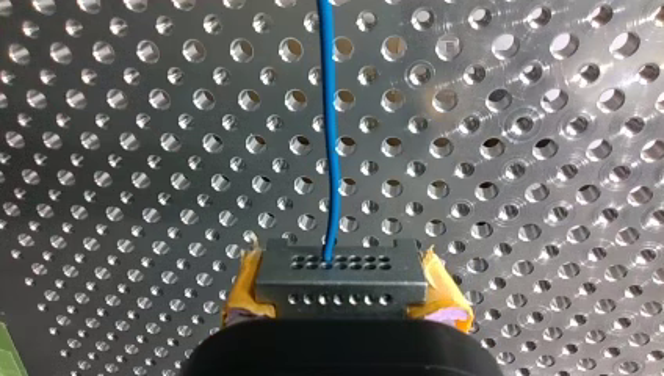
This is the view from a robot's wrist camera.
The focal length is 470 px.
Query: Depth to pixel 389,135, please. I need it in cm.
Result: Somewhere near 19.7 cm.
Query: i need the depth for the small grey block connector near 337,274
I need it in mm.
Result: It's 117 mm away.
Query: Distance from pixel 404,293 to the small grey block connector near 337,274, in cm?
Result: It comes to 1.7 cm.
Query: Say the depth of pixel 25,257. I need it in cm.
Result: Pixel 25,257 sits about 26.9 cm away.
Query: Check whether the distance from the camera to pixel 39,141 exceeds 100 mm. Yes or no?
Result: Yes
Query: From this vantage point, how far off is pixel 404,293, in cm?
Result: 11.4 cm from the camera.
